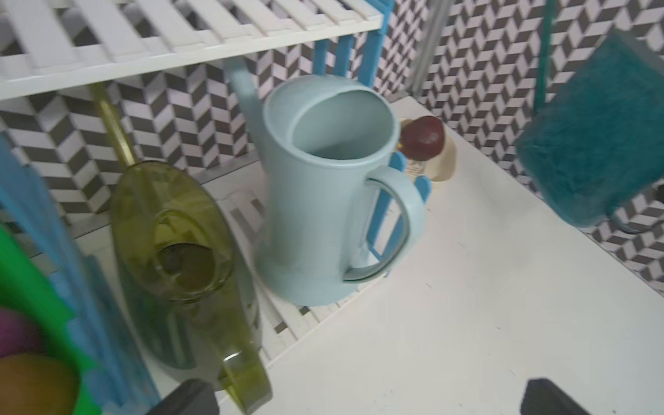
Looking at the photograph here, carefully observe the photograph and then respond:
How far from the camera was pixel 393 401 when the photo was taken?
14.56 inches

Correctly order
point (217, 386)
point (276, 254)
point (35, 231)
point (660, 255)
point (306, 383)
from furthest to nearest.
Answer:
point (660, 255)
point (306, 383)
point (276, 254)
point (217, 386)
point (35, 231)

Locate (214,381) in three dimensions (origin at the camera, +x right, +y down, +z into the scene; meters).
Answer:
(-0.086, 0.118, 0.248)

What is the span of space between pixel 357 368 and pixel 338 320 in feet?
0.174

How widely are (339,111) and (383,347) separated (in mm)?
270

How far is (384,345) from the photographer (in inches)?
15.86

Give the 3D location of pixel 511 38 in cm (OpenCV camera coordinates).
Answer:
(32.7, -28.9, 57.9)

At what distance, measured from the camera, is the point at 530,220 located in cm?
58.1

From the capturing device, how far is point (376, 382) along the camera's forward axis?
1.238 feet

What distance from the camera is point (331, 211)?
254 millimetres

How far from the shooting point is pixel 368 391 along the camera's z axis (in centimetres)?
37.1

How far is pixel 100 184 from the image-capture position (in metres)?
0.411

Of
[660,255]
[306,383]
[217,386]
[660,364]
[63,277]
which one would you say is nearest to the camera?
[63,277]

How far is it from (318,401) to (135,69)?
1.079 ft

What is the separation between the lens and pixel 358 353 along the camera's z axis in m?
0.392

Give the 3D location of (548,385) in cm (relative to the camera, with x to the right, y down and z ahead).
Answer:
(5.4, 4.1, 8.4)

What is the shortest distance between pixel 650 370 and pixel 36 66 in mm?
699

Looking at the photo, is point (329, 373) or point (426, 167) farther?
point (426, 167)

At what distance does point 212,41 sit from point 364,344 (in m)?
0.337

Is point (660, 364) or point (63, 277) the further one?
point (660, 364)

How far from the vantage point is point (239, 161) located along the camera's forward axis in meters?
0.528

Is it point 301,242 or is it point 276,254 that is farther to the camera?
point 276,254

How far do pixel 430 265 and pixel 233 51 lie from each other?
387 mm
